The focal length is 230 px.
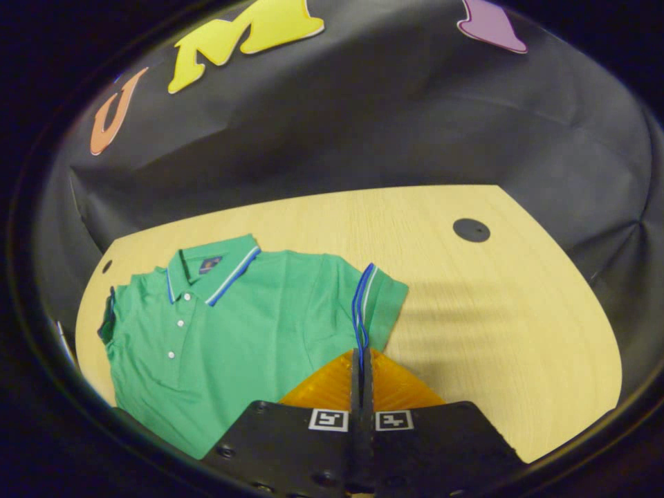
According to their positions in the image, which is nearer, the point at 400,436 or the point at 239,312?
the point at 400,436

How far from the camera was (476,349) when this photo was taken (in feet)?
0.469

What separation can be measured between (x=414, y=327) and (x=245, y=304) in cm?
16.5

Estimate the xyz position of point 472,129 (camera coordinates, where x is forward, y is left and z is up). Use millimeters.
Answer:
(284, -227, 242)

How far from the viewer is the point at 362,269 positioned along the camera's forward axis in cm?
23.0

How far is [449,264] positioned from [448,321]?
0.076 metres

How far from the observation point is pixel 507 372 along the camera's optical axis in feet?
0.384

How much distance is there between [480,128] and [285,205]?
365 mm

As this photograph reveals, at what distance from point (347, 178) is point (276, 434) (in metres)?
0.409

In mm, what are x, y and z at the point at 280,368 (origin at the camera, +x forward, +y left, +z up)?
(160, 46, -109)

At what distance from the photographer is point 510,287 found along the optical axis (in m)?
0.181

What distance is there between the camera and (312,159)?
0.372 meters

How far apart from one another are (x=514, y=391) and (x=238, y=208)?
0.465m

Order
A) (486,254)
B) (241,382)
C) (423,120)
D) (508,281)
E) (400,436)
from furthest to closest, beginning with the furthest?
(423,120) > (486,254) > (508,281) > (241,382) > (400,436)

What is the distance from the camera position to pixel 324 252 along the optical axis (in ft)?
0.836

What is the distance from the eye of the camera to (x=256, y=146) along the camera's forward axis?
353mm

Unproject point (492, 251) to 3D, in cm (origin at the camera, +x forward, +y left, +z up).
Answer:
(22.3, -18.8, 0.2)

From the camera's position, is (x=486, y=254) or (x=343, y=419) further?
(x=486, y=254)

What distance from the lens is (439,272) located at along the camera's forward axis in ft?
0.694

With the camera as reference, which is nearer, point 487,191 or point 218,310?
point 218,310

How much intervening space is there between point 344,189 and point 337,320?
0.971 ft

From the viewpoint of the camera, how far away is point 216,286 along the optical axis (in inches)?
9.20

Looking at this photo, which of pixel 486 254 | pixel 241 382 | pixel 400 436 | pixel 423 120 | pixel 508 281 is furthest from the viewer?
pixel 423 120
